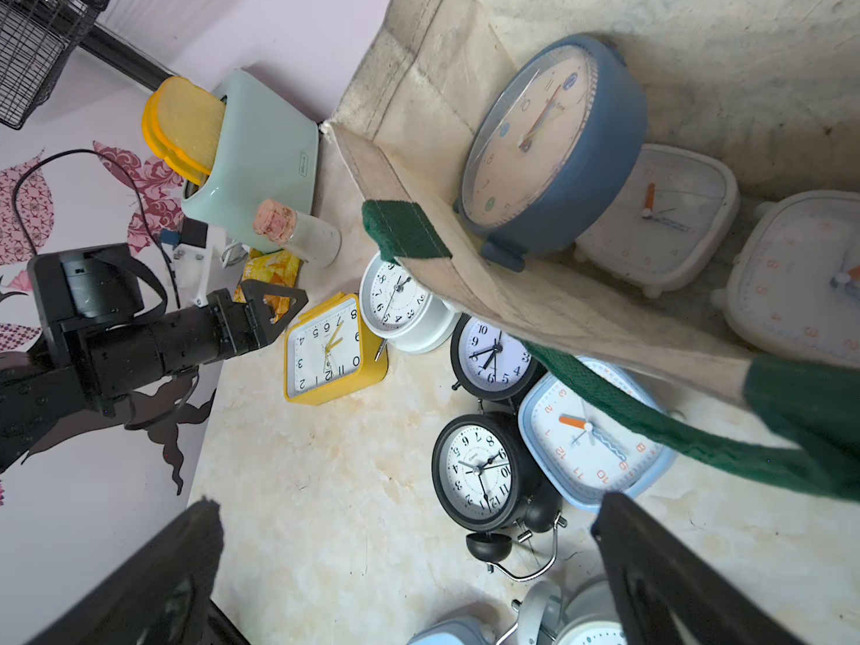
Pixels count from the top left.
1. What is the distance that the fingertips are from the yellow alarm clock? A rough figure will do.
40 cm.
